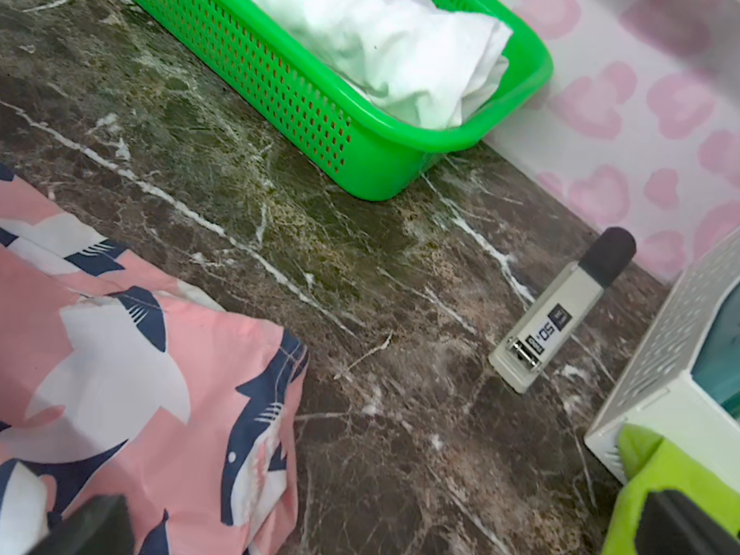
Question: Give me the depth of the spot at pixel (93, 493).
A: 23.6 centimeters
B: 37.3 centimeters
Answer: A

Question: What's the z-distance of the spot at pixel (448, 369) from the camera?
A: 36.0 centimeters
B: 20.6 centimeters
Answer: A

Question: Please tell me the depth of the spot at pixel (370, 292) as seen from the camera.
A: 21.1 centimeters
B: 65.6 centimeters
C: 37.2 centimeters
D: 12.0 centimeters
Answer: C

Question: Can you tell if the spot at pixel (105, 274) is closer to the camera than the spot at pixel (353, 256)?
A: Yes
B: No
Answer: A

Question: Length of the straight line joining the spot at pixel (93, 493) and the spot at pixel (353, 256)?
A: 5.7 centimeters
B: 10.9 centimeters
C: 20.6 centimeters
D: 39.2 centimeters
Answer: C

